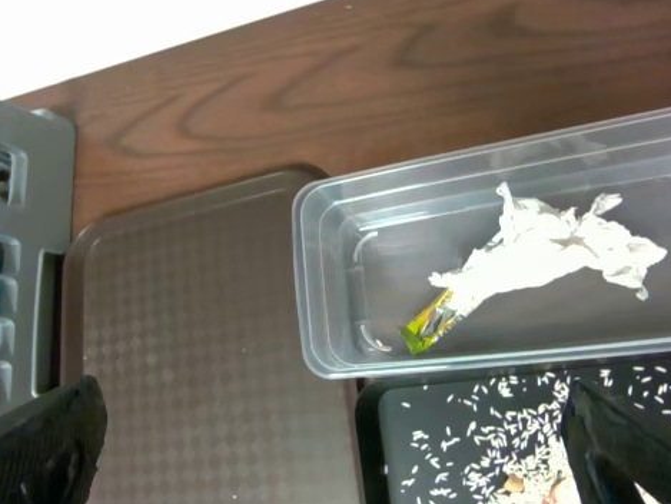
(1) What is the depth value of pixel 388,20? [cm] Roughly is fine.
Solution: Close to 45 centimetres.
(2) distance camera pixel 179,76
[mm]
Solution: The depth is 511 millimetres.
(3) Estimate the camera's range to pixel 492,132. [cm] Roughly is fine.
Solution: 40 centimetres or so.
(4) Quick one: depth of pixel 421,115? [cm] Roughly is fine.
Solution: About 42 centimetres.
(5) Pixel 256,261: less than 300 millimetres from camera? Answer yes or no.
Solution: No
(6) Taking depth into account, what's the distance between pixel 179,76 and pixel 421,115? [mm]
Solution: Around 277 millimetres.
